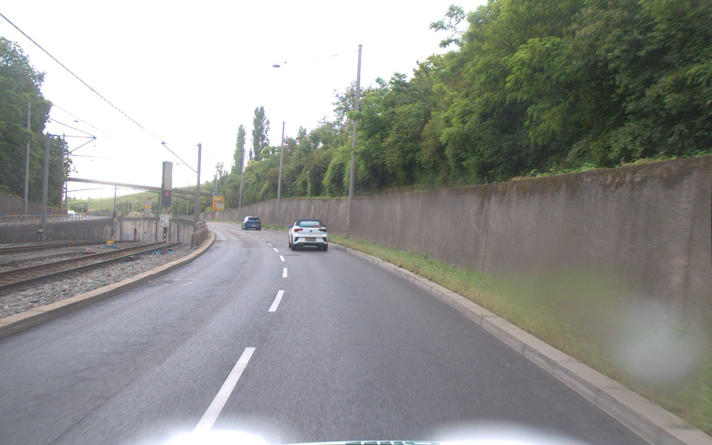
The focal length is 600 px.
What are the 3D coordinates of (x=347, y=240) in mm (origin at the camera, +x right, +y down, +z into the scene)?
(-757, 1096, 31566)

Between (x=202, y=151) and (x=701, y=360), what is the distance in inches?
1373

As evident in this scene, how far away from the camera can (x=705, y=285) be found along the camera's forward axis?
6.21 m

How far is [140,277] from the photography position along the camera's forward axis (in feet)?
46.2

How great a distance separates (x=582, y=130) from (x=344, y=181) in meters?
27.2

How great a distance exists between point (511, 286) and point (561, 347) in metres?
4.70

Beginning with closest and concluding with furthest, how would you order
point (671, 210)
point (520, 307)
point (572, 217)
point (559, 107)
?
1. point (671, 210)
2. point (520, 307)
3. point (572, 217)
4. point (559, 107)

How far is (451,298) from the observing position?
11340mm

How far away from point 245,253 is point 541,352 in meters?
20.2

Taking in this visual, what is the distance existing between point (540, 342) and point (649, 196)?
229 cm

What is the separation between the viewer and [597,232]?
8799 mm

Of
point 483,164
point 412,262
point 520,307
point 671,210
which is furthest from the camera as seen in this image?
point 483,164

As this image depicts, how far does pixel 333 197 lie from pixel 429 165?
831 inches

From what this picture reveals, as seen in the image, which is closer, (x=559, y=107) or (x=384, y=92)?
(x=559, y=107)

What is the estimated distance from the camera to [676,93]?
9.17m

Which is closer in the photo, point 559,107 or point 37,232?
point 559,107

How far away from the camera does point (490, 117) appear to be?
65.0 feet

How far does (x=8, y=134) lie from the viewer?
195 feet

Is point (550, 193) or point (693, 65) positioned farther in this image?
point (550, 193)

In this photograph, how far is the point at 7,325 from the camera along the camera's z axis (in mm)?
7831

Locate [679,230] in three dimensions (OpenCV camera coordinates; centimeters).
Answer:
(361, 12, 681)

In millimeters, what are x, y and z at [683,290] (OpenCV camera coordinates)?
(3535, 751, 6586)

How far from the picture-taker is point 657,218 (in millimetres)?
7293
